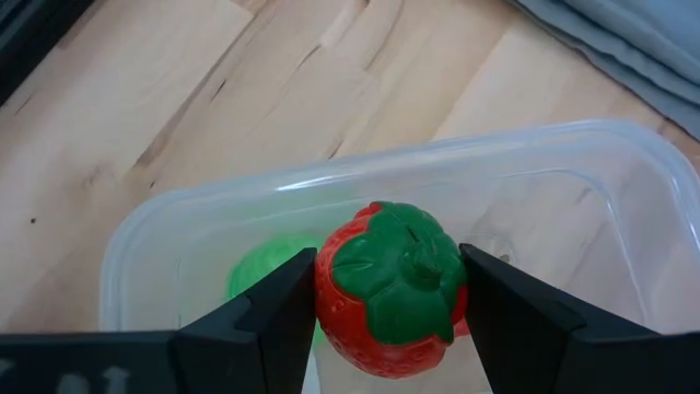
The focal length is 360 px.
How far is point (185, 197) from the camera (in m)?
0.198
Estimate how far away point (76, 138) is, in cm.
21.1
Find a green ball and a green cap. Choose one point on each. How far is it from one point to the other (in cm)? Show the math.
Green ball: at (256, 262), depth ≈ 18.5 cm
Green cap: at (388, 287), depth ≈ 8.3 cm
Offset across the image ≈ 6.0 cm
Depth offset = 18.5 − 8.3 = 10.2 cm
Distance = √(offset across the image² + depth offset²) = √(6.0² + 10.2²) = 11.8 cm
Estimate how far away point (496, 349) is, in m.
0.083
